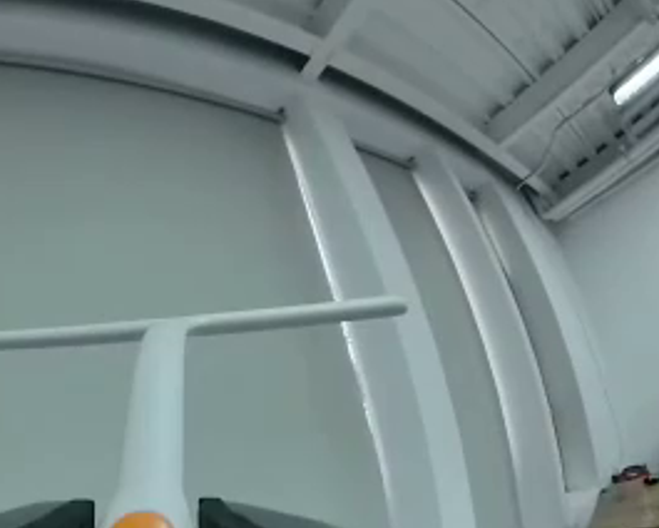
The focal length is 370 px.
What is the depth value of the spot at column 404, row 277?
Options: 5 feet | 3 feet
5 feet
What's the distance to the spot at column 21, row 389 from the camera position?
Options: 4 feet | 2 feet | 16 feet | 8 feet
2 feet
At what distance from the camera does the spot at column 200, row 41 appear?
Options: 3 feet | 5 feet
5 feet
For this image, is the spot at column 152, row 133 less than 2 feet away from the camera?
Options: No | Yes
No
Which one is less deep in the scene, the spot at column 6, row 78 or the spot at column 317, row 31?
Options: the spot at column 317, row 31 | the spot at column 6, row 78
the spot at column 6, row 78
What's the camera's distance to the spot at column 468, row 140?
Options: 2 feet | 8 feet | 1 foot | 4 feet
8 feet
